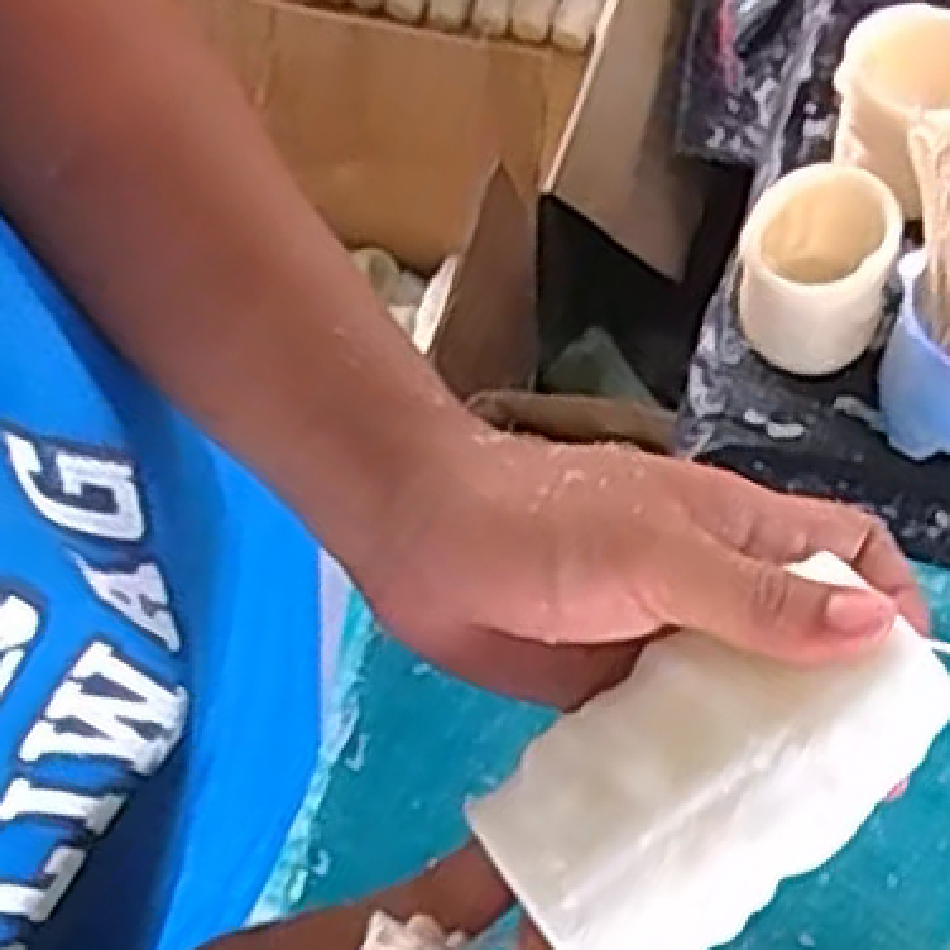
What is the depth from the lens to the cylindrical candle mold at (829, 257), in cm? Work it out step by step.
Edge pixels: (820, 162), (820, 377)
Physical size across the line of sight ~ 10.0 cm
Apparent size = 377 - 162 = 215 px
Focal length ~ 1580 px
Distance = focal length * physical size / apparent size = 1580 * 10.0 / 215 = 73.5 cm
